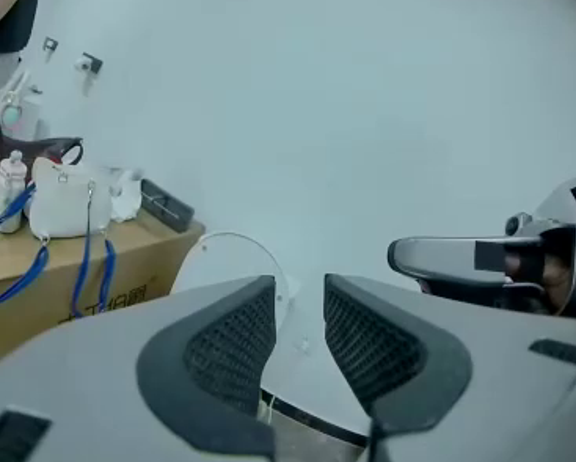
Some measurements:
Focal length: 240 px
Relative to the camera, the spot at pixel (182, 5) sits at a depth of 0.908 m.
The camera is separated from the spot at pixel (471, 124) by 0.684 m.
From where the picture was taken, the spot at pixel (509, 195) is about 0.694 m away.
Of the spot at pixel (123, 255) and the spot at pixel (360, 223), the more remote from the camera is the spot at pixel (360, 223).
